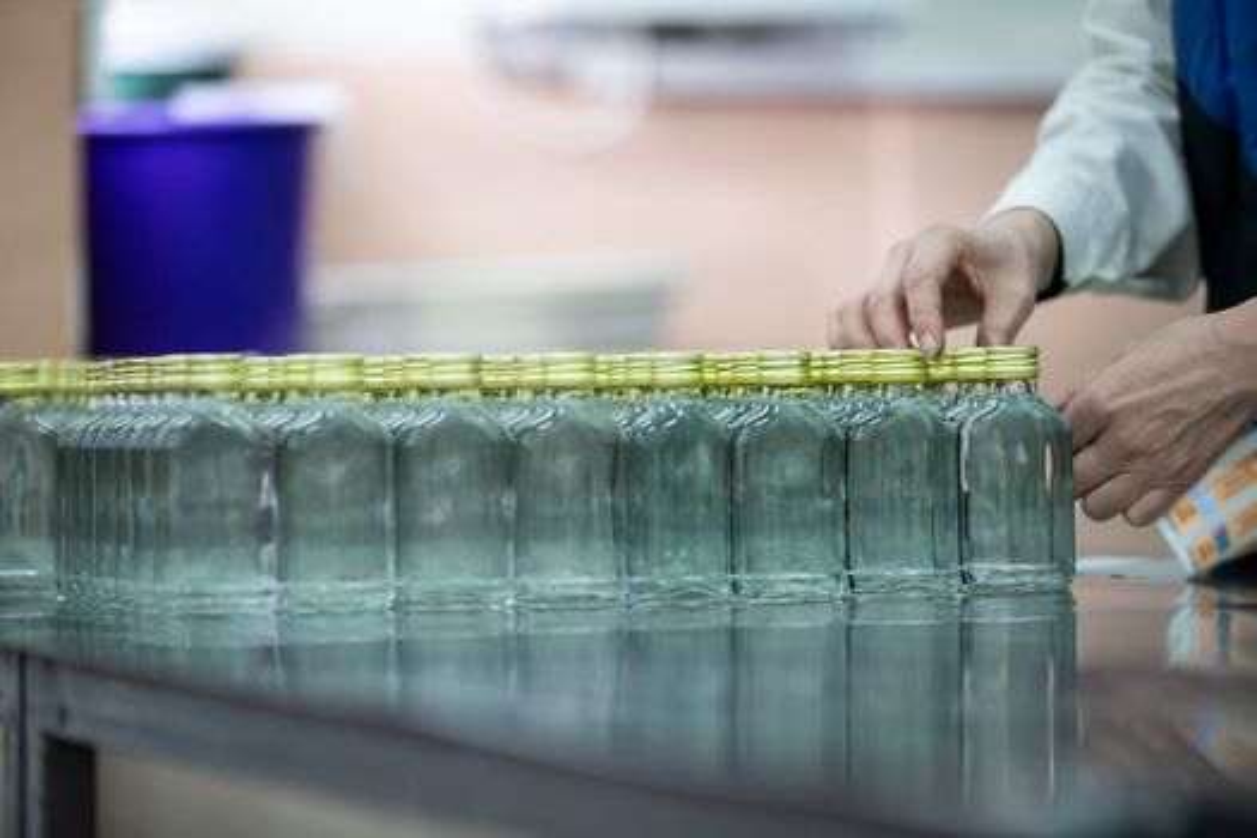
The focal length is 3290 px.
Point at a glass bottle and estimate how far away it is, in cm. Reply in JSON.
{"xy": [563, 487], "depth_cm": 189.4}
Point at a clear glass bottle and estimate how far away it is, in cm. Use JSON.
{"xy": [331, 489], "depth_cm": 187.7}
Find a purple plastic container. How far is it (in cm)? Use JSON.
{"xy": [195, 231], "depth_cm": 348.2}
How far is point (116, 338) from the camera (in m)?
3.434
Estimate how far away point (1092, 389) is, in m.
2.068
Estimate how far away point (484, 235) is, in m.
4.717
